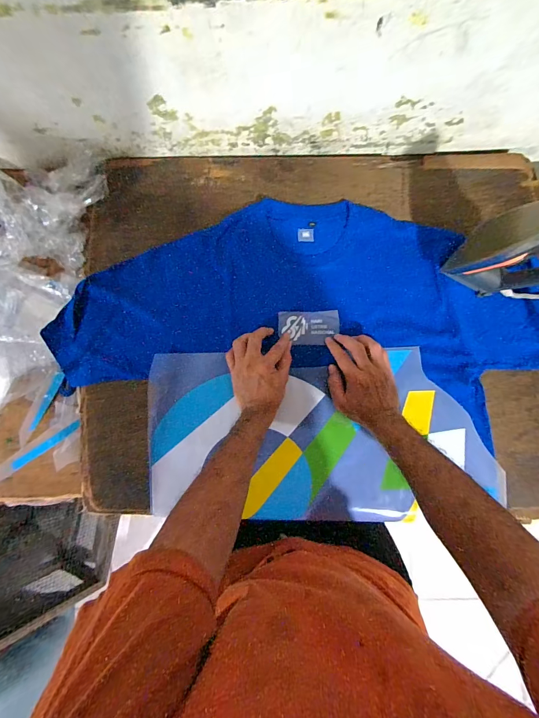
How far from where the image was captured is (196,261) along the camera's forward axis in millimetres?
559

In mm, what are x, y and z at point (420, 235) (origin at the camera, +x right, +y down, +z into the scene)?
(257, -211, 561)

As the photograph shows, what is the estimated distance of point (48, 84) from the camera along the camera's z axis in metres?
0.453

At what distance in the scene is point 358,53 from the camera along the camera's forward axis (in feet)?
1.365

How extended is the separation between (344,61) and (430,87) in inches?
5.57

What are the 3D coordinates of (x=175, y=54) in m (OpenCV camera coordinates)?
(-0.118, -0.383, 0.413)

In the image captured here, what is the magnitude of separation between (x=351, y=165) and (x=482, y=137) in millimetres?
222

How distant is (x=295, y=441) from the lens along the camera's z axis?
550mm

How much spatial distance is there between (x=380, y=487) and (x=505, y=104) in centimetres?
62.7

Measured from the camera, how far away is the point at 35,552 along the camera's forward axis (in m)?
1.118

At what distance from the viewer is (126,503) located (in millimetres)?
545

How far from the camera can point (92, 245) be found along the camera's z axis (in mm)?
593

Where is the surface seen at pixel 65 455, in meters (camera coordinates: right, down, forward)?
(-0.362, 0.172, 0.582)

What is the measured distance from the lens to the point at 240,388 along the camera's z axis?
1.716 ft

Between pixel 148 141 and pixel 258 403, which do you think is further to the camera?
pixel 148 141

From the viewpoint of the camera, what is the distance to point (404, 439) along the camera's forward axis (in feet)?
1.516

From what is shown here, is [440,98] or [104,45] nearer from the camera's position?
[104,45]

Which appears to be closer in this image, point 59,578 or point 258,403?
point 258,403

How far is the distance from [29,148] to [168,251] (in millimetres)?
312

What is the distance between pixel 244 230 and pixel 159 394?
0.314m

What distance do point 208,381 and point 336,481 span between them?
0.273 metres

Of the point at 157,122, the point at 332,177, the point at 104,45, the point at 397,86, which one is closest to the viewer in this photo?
the point at 104,45

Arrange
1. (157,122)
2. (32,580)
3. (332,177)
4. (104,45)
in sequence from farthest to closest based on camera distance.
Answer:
1. (32,580)
2. (332,177)
3. (157,122)
4. (104,45)
